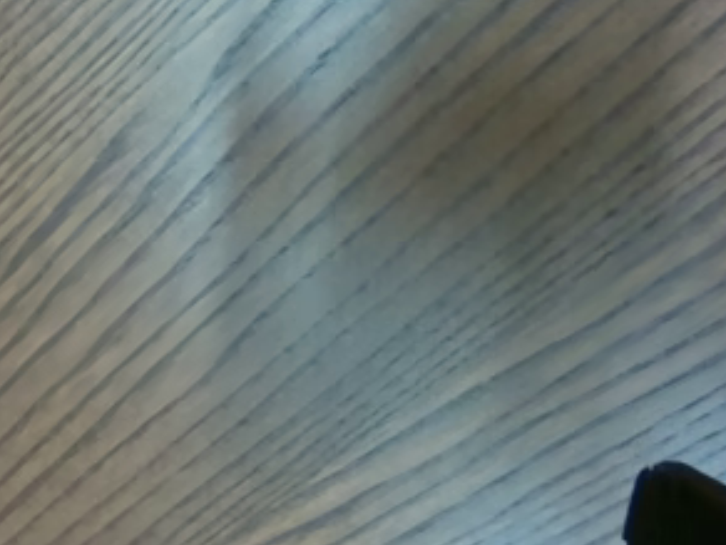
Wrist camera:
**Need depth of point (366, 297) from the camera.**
23.9 cm

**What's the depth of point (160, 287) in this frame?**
24.2 cm

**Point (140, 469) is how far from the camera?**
26.1 cm

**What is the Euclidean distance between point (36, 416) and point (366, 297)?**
11.7 cm

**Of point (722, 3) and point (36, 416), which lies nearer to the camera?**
Point (722, 3)

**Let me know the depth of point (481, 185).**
22.8 cm

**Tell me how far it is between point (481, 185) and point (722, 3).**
7.4 cm

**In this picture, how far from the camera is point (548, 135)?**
22.3 cm

